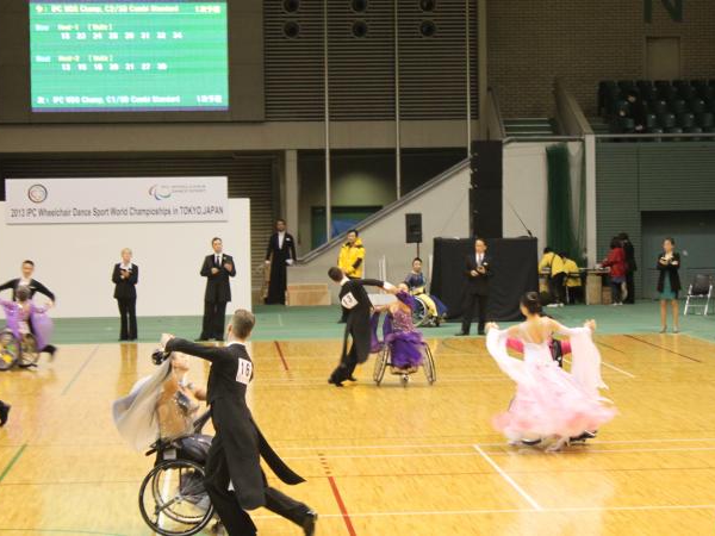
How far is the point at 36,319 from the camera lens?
18051 millimetres

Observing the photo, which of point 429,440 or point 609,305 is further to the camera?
point 609,305

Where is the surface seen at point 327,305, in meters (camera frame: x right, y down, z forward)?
(-0.74, 0.92, 29.96)

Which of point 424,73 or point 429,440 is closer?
point 429,440

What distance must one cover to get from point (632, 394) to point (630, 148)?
16336 mm

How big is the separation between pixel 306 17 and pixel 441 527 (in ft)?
84.2

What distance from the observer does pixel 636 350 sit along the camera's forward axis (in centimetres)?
1924

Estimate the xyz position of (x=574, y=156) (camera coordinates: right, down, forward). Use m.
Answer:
(5.38, -2.76, 30.07)

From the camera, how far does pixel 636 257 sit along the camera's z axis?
99.6 feet

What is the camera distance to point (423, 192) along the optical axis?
98.2 feet

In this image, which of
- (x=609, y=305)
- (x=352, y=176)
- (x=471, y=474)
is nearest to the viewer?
(x=471, y=474)

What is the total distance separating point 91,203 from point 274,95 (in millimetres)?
8577

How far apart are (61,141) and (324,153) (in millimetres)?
6892

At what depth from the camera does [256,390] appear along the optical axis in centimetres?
1561

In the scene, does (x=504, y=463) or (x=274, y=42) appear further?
(x=274, y=42)

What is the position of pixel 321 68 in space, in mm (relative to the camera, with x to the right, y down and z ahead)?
(-968, -5325, 32685)

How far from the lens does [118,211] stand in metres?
25.2

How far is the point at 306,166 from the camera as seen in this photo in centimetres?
3423

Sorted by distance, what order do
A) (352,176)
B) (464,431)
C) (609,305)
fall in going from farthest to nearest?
(352,176) → (609,305) → (464,431)

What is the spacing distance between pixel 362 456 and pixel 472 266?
10505mm

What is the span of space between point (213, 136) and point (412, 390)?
58.2 feet

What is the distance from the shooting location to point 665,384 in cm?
1563

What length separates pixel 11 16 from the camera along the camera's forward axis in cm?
3099
